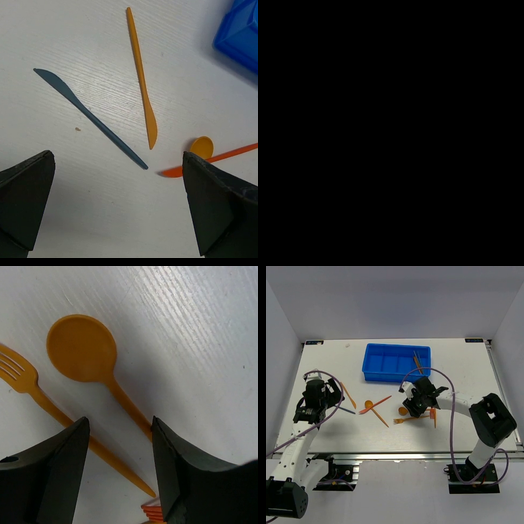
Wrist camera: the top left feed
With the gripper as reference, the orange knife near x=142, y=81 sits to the right.
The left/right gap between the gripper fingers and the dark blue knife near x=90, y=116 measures 4.0cm to the left.
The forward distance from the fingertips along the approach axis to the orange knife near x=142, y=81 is 16.4cm.
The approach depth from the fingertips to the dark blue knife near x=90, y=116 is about 11.7cm.
